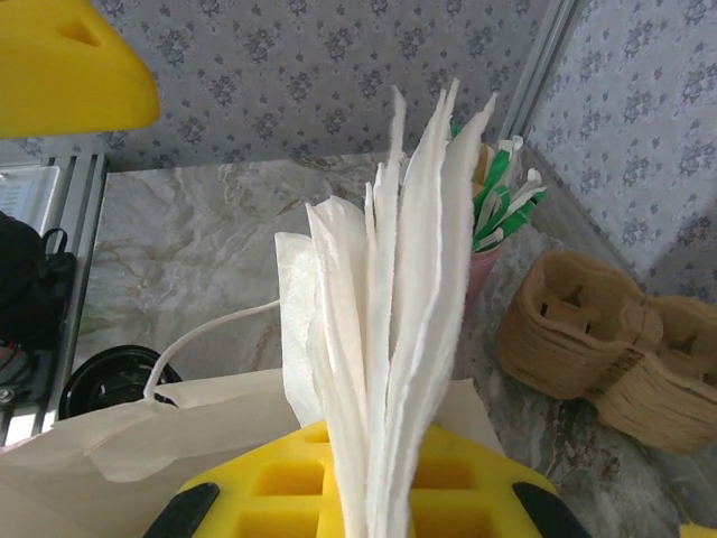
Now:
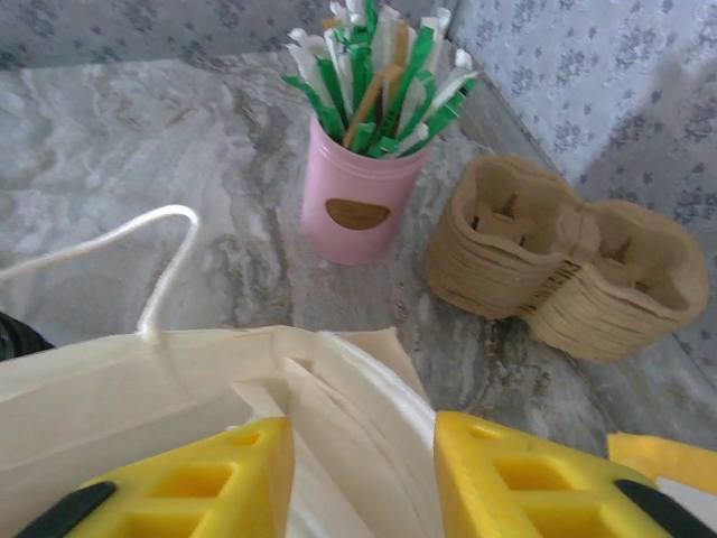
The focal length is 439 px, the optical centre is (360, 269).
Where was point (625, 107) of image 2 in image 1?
[691, 208]
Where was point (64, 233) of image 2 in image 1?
[196, 297]
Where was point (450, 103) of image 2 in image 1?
[522, 210]
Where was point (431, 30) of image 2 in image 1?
[507, 153]
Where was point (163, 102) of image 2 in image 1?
[276, 194]
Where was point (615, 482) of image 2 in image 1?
on the gripper
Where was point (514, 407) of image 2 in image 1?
[582, 488]
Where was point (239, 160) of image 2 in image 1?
hidden
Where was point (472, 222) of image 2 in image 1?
[540, 308]
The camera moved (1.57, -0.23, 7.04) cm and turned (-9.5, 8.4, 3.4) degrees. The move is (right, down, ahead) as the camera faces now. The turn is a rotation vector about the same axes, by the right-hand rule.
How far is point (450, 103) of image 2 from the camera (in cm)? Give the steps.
In image 1: (522, 210)
Lens distortion: small
Without the rotation = (522, 210) rotated by (9.5, -8.4, -3.4) degrees = (451, 130)
Parallax in y = 130 - 103 = 27 px
Pixels from centre = 130 - 269 = -139 px
Depth = (focal length * move down - pixels from centre * move ahead) / parallax = (439 * (-0.23) - (-139) * 7.04) / 27 = (-100.97 - (-978.56)) / 27 = 877.59 / 27 = 32.5 cm
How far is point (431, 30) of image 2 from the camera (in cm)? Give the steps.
In image 1: (507, 153)
Lens distortion: small
Without the rotation = (507, 153) rotated by (9.5, -8.4, -3.4) degrees = (435, 70)
Parallax in y = 70 - 30 = 40 px
Pixels from centre = 70 - 269 = -199 px
Depth = (focal length * move down - pixels from centre * move ahead) / parallax = (439 * (-0.23) - (-199) * 7.04) / 40 = (-100.97 - (-1400.96)) / 40 = 1299.99 / 40 = 32.5 cm
